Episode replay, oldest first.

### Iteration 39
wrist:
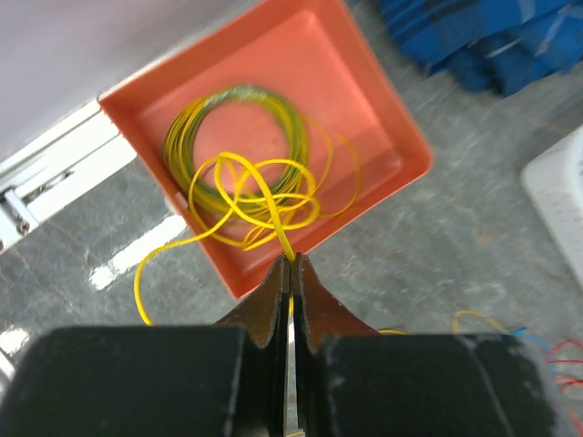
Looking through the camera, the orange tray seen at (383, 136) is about 0.34 meters away.
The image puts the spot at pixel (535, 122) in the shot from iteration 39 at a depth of 0.36 meters.
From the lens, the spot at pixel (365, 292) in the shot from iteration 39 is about 0.36 meters away.

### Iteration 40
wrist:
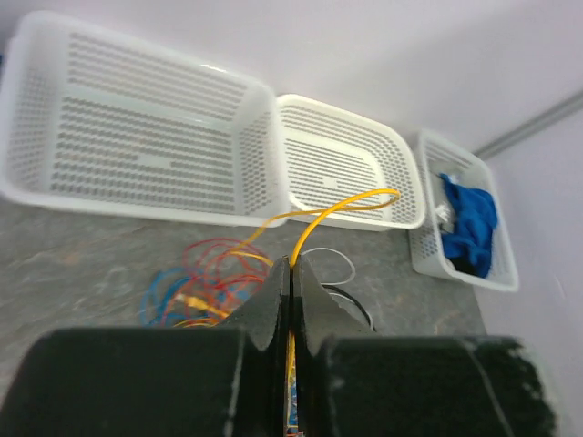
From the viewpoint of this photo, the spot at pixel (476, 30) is 0.57 meters away.
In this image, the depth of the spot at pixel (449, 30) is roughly 0.56 meters.
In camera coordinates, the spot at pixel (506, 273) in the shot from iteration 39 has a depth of 0.37 meters.
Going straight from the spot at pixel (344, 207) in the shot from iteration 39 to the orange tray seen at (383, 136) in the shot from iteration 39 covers 0.08 meters.
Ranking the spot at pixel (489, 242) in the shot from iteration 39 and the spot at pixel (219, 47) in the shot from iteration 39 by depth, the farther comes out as the spot at pixel (489, 242) in the shot from iteration 39.
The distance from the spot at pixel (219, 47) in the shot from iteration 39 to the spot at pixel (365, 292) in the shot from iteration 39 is 0.26 meters.
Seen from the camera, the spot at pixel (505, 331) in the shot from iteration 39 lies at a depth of 0.37 meters.
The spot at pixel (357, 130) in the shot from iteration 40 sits 0.76 meters from the camera.
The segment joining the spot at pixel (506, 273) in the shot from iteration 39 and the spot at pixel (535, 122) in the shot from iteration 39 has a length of 0.16 meters.
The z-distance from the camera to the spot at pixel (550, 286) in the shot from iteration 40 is 0.77 meters.
